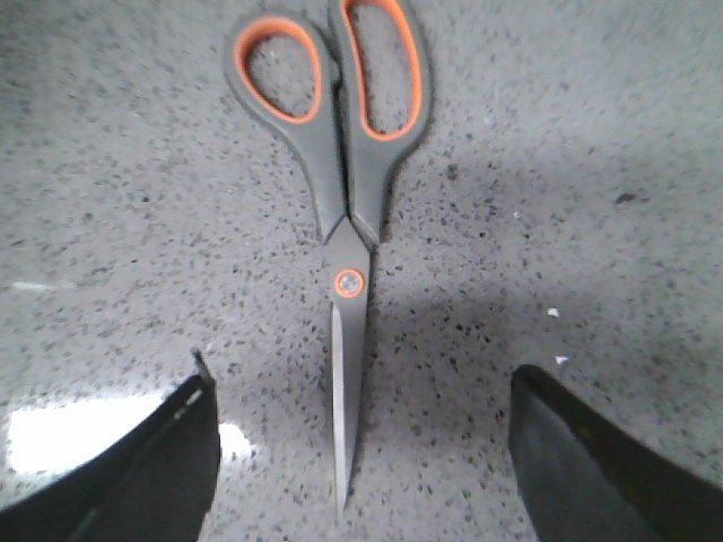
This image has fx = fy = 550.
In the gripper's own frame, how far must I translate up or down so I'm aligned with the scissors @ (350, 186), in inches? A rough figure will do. up: 1
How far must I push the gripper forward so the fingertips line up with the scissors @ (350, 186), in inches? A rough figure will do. 4
